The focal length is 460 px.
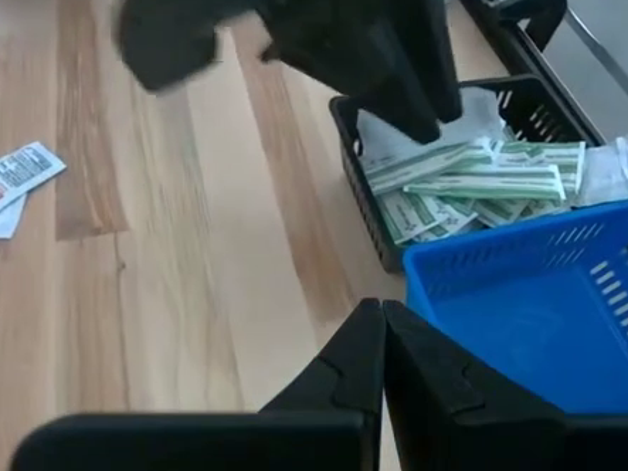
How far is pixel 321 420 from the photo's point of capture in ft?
0.115

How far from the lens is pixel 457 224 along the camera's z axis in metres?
0.248

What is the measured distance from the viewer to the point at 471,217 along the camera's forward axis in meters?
0.252

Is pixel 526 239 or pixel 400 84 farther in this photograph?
pixel 526 239

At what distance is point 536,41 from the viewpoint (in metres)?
0.424

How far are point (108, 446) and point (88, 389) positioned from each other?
0.740ft

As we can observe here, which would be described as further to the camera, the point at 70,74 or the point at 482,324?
the point at 70,74

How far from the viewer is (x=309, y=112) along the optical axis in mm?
344

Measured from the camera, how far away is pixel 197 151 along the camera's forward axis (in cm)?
31.6

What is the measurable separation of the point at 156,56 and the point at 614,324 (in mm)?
283

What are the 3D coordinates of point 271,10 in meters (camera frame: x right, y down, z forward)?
(-0.015, -0.081, 0.167)

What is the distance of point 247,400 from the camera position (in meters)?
0.235

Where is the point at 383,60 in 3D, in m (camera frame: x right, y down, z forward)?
(0.027, -0.067, 0.176)

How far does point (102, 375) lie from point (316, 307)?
115mm

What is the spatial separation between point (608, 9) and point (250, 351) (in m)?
2.575

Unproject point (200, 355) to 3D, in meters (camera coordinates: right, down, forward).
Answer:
(-0.059, 0.063, 0.245)

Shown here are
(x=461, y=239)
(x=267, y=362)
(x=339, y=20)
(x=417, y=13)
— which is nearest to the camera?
(x=339, y=20)

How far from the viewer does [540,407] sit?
58 mm

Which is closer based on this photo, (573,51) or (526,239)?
(526,239)

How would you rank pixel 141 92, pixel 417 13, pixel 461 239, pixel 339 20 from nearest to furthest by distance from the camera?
pixel 339 20
pixel 417 13
pixel 461 239
pixel 141 92

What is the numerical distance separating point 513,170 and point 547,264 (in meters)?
0.062

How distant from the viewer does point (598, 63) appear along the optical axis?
1849 mm

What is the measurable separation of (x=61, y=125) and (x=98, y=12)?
0.125m
